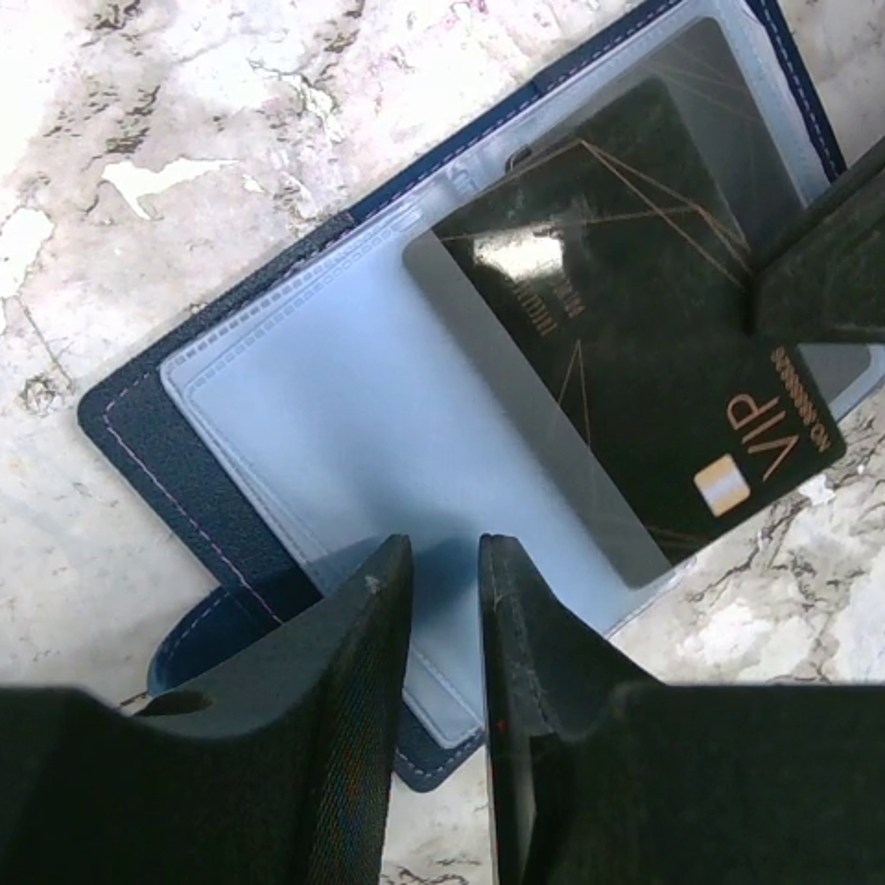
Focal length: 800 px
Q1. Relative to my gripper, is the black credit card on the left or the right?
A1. Right

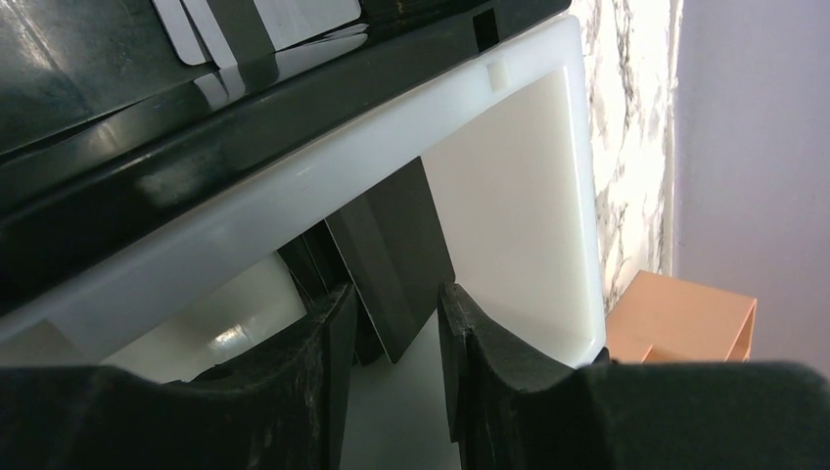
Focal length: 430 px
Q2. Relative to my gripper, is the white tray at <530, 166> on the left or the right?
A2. Right

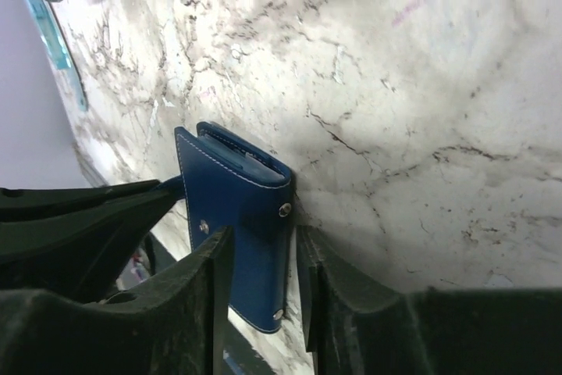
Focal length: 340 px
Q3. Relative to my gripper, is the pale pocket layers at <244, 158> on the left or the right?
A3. Left

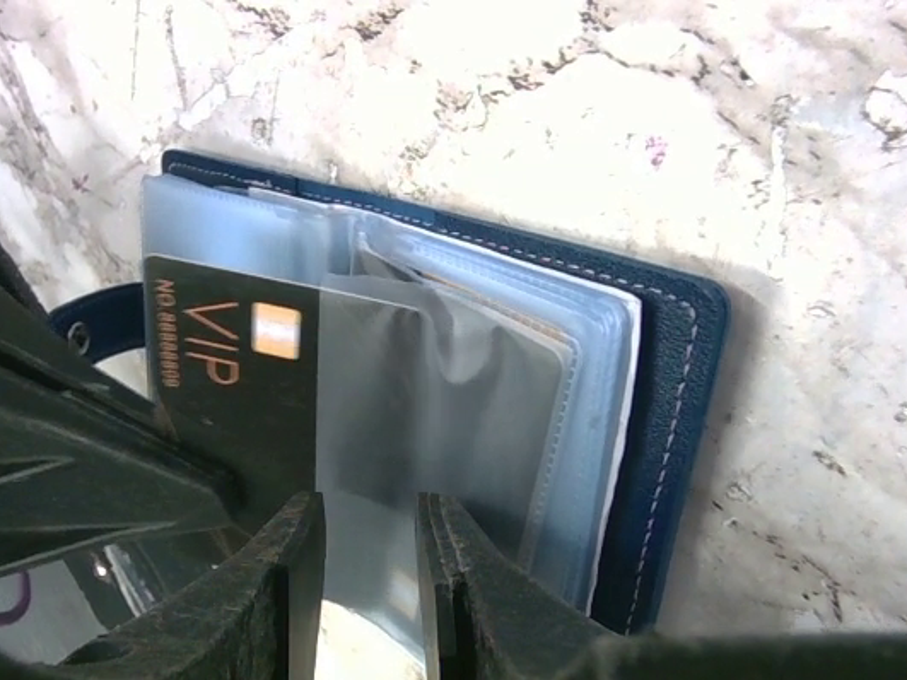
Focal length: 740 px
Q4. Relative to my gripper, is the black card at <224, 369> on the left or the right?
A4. Left

